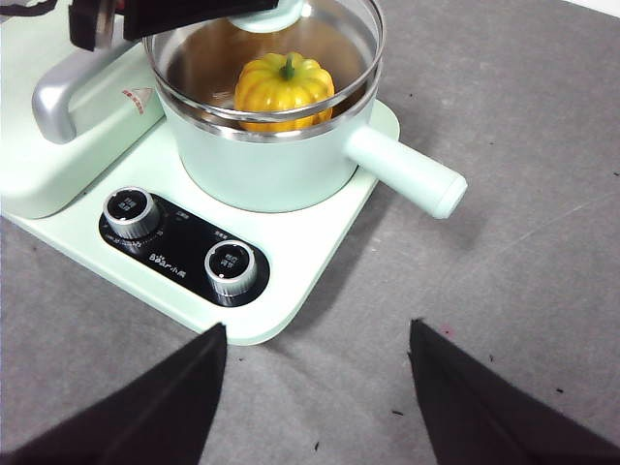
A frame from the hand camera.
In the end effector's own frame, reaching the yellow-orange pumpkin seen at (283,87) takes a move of 2.6 cm left, 5.3 cm up and 24.5 cm forward.
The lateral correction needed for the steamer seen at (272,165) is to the left.
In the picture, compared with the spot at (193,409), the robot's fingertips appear higher.
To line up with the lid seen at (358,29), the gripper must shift right.
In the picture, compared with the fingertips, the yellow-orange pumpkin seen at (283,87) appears higher.
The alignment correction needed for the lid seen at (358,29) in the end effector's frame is 2.9 cm right and 9.3 cm up.
